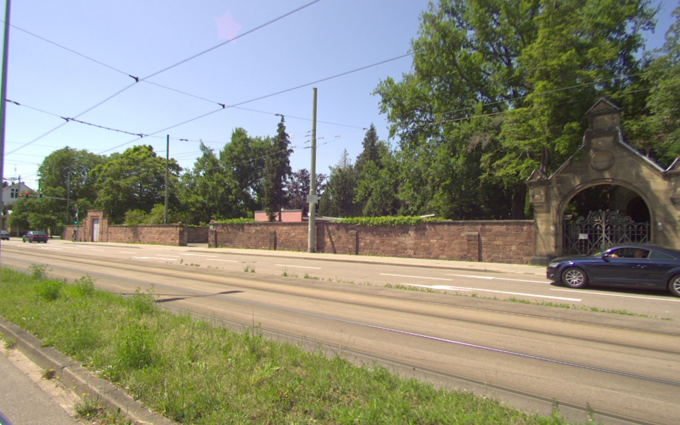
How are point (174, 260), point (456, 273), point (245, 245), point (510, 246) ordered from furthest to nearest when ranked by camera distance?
point (245, 245)
point (174, 260)
point (510, 246)
point (456, 273)

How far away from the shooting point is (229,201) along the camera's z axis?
62.3 metres

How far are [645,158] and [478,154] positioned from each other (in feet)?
38.4

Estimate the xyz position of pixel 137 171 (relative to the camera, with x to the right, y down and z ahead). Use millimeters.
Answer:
(-28678, -5706, 57337)

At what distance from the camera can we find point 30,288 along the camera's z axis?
8581 millimetres

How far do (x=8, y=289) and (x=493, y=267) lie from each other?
1592 cm

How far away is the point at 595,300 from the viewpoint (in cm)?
1019

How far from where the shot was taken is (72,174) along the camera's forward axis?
60.4 metres

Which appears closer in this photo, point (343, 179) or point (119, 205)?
point (343, 179)

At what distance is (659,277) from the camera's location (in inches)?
435

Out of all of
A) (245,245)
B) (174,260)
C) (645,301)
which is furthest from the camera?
(245,245)

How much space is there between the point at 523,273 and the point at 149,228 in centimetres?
3613

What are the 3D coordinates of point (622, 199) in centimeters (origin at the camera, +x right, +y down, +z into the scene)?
(2211, -99, 3322)

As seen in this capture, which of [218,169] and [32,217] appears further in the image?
[32,217]

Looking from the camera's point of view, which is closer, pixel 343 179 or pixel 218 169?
pixel 343 179

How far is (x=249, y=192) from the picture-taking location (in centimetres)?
6361

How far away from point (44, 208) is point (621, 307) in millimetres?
69647

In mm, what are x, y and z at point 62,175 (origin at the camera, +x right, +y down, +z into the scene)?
(-41951, -5423, 60791)

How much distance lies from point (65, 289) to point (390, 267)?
12509mm

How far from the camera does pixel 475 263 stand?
18.5 metres

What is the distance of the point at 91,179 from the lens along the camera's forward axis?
2414 inches

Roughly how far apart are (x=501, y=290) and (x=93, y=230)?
173ft

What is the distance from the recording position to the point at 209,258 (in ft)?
76.3
